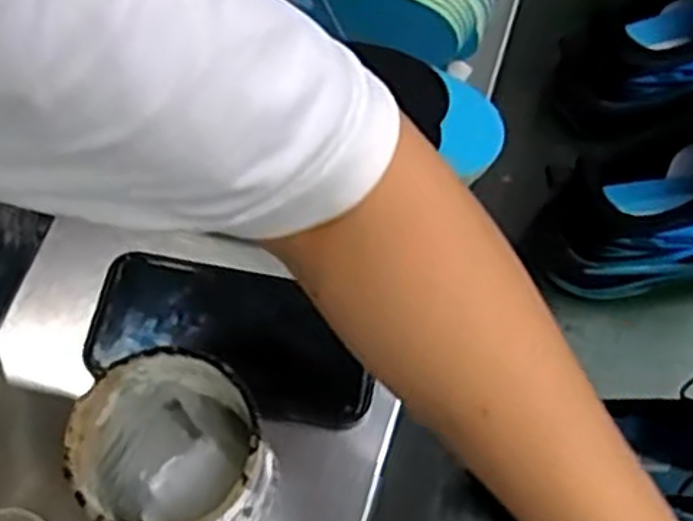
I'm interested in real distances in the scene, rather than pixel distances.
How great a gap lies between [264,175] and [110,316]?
0.285m

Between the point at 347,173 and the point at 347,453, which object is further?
the point at 347,453

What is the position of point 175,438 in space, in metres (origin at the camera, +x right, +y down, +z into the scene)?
(-0.079, 0.082, 0.419)

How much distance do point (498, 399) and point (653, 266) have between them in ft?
0.933

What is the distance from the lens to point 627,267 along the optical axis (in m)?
0.531

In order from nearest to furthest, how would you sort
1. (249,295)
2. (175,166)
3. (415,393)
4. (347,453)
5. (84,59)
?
(84,59), (175,166), (415,393), (249,295), (347,453)

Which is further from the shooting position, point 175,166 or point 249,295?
point 249,295

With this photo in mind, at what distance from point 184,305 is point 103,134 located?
291mm

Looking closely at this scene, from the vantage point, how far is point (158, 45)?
0.222 meters

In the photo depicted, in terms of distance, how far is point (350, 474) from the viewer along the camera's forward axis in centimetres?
62.6

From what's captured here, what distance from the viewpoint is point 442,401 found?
0.969ft

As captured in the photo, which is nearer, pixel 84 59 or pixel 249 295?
pixel 84 59

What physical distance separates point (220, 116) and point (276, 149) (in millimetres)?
21

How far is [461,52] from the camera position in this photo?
1.840ft

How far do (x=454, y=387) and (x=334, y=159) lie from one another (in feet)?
0.270

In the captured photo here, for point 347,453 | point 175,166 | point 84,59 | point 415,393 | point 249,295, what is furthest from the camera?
point 347,453

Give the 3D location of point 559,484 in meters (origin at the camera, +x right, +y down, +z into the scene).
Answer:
(0.067, 0.070, 0.284)

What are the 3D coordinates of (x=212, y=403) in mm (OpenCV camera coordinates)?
(-66, 71, 450)

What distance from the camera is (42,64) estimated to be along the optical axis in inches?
8.37

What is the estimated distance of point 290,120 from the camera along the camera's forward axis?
0.832ft

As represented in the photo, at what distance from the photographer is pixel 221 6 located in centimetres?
24.8

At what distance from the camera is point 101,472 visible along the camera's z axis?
42.5 centimetres

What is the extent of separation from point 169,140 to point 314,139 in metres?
0.043
